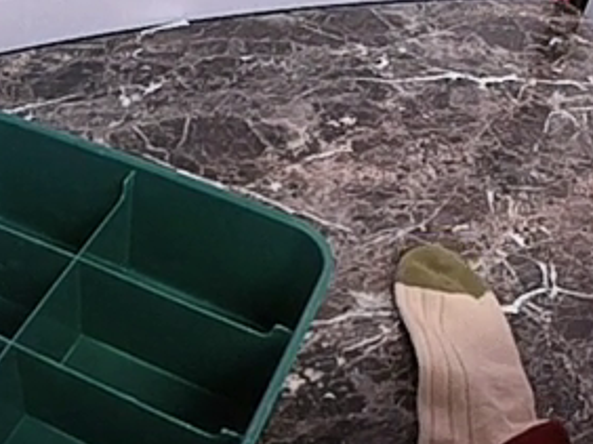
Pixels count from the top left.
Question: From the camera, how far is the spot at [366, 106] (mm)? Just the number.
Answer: 603

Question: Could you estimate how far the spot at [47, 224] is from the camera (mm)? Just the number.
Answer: 425

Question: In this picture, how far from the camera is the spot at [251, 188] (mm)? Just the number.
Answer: 505

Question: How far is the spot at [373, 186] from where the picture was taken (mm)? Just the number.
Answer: 531

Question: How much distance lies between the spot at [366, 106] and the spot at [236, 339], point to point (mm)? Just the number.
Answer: 316

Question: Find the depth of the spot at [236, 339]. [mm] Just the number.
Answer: 341

